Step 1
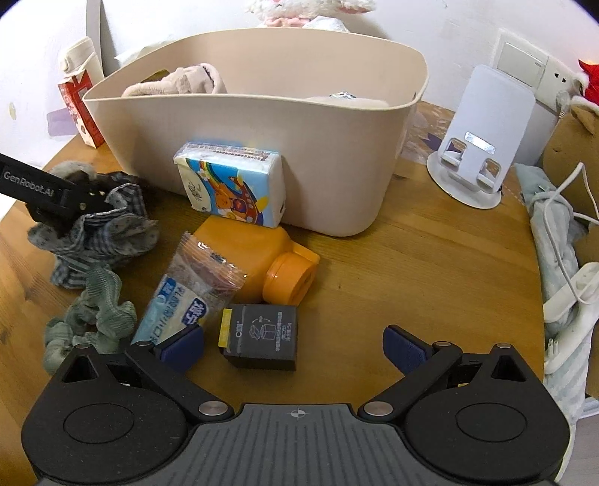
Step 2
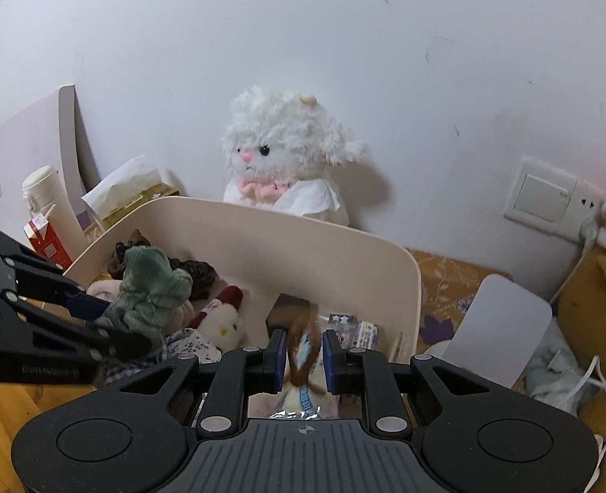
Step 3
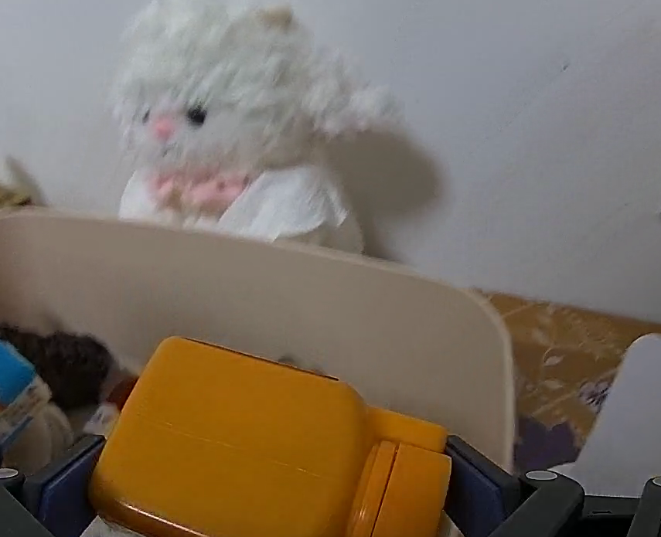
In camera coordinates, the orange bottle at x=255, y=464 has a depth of 109 millimeters.
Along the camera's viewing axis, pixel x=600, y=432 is 210 millimeters out.
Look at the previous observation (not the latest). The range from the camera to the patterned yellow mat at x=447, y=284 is 360 millimeters.
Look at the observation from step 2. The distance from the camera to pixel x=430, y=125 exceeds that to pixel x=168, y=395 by 243 millimeters.
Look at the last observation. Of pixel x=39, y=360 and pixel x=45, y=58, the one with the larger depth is pixel x=45, y=58.
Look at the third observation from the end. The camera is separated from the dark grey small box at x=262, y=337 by 148 millimeters.
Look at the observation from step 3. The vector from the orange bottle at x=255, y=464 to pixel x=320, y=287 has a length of 162 millimeters.
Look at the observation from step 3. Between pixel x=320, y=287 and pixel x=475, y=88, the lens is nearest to pixel x=320, y=287.
